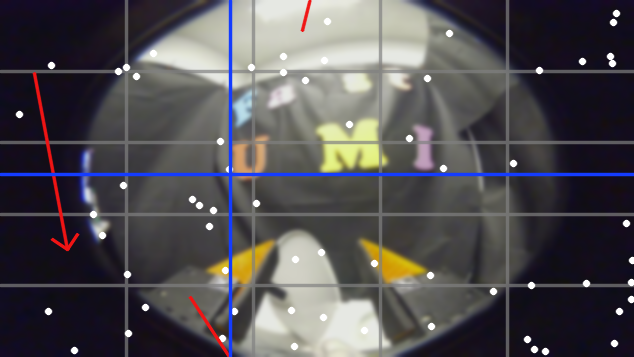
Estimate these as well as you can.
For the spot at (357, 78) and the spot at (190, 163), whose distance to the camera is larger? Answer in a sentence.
In terms of distance to the camera, between the spot at (357, 78) and the spot at (190, 163) the larger belongs to the spot at (357, 78).
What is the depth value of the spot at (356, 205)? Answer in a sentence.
The estimated depth of the spot at (356, 205) from the camera is 92.3 cm.
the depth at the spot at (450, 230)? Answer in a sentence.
The range from the camera to the spot at (450, 230) is 74.0 cm.
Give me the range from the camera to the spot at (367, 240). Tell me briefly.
The spot at (367, 240) is at a depth of 91.6 cm.
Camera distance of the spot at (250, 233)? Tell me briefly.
The depth of the spot at (250, 233) is 105.5 cm.
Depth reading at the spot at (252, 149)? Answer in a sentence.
From the look of it, the spot at (252, 149) is 104.4 cm from the camera.
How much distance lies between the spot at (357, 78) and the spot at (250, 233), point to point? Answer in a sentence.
As the crow flies, the spot at (357, 78) to the spot at (250, 233) is 155.1 cm.
